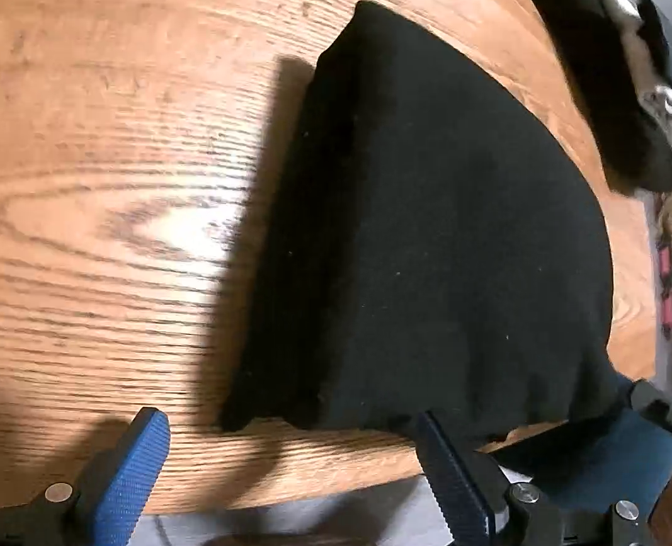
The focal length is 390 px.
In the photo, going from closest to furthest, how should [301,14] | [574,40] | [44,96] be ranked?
[44,96] → [301,14] → [574,40]

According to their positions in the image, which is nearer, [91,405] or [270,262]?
[91,405]

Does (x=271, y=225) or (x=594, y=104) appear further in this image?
(x=594, y=104)

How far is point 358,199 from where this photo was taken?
0.124 m

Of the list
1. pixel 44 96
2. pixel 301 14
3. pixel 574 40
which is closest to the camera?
pixel 44 96

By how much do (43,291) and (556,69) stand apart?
0.562m

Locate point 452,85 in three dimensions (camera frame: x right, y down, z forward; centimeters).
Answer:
(5.0, -7.8, 14.3)

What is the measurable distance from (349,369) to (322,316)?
1.9cm

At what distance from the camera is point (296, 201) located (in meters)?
0.147

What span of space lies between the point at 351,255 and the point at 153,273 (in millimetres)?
70

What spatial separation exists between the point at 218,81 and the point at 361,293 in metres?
0.111

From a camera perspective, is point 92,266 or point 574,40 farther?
point 574,40

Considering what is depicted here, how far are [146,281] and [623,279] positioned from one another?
0.555 m

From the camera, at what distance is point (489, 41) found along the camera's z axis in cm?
30.4

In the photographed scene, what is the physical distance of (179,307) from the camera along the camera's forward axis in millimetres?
131

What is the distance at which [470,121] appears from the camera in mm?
146

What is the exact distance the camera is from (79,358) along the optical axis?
0.361 feet

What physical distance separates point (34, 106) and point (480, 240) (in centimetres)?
18.3

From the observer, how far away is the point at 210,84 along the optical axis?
147 mm

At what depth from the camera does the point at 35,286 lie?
0.104m

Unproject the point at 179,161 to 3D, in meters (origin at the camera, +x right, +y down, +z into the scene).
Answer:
(-0.059, -0.044, 0.137)

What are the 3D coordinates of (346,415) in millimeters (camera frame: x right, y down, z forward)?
(4, 45, 118)

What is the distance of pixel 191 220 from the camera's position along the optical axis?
138 millimetres
